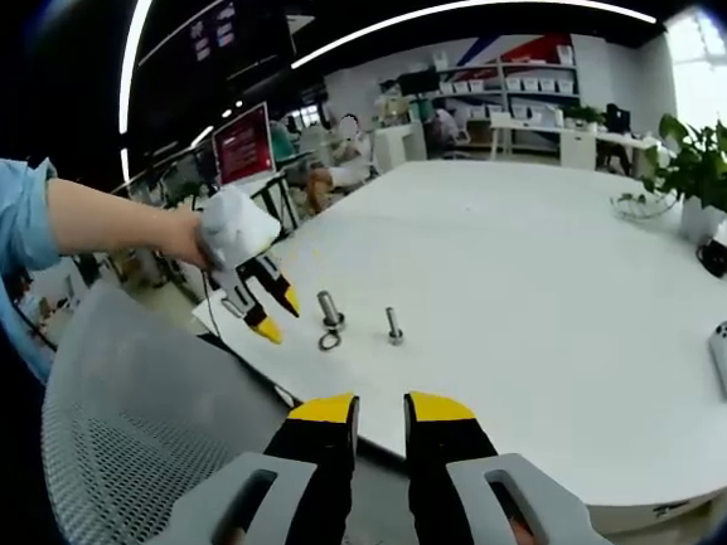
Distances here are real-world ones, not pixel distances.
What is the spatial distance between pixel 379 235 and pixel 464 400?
45.9 cm

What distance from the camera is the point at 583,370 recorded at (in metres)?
0.23

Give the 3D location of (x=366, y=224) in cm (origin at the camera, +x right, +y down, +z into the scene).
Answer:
(0.7, -13.2, 72.7)

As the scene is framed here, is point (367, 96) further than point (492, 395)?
Yes

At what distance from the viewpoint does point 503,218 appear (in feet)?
1.92

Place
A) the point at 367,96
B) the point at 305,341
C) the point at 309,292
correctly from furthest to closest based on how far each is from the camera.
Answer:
the point at 367,96 > the point at 309,292 > the point at 305,341

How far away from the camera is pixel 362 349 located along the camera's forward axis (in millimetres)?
366

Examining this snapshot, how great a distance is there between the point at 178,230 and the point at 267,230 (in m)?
0.11

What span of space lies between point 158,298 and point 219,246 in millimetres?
3656

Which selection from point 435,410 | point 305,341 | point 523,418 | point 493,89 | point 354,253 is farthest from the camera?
point 493,89

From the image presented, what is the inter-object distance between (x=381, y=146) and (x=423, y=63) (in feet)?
9.50

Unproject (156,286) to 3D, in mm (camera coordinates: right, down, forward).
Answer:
(-3240, 196, 3262)

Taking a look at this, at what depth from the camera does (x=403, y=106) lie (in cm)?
447.5

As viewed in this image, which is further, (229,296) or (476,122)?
(476,122)

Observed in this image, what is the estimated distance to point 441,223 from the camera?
0.63m

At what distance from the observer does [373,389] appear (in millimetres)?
307

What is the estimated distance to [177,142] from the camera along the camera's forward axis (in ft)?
13.99

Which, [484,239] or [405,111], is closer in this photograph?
[484,239]

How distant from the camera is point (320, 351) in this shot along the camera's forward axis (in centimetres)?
38.0

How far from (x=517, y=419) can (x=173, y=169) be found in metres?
6.25

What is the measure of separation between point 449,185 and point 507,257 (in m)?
0.49

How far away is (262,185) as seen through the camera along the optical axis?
0.73m

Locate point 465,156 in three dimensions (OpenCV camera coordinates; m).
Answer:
(1.707, -1.963, 3.970)
